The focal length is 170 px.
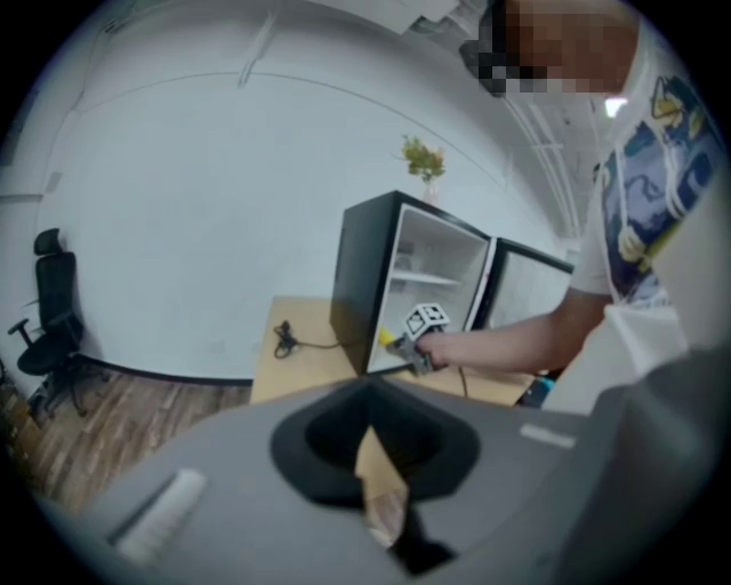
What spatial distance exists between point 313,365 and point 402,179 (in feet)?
4.032

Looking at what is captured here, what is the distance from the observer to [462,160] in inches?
47.40

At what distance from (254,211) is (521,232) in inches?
123.98

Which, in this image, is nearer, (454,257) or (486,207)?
(454,257)

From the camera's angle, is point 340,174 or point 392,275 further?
point 340,174

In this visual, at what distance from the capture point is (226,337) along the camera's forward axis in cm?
91.8

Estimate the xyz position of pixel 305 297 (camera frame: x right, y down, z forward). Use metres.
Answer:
(-0.377, 0.030, 1.027)

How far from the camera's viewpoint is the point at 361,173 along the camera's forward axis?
94.7cm

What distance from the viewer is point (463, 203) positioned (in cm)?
133.1

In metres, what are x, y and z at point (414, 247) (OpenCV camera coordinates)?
(0.179, -0.173, 0.629)

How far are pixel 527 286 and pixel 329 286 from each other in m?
1.002

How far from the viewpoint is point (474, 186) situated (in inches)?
52.81

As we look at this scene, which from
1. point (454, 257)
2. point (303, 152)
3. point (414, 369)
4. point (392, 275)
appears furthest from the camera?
point (303, 152)

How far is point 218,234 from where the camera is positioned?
748 mm

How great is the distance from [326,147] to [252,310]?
107.0cm

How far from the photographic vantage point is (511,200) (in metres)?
1.659

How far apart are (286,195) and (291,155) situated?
239mm

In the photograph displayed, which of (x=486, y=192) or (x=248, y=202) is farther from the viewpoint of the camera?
(x=486, y=192)

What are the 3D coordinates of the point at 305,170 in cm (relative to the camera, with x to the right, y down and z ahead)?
(-34.7, -69.3, 82.7)

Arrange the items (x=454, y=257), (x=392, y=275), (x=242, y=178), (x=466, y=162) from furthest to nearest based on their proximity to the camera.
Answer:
1. (x=466, y=162)
2. (x=242, y=178)
3. (x=454, y=257)
4. (x=392, y=275)

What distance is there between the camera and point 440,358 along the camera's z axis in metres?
0.363

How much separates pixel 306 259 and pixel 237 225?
1.454 ft

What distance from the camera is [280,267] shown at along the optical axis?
940 millimetres
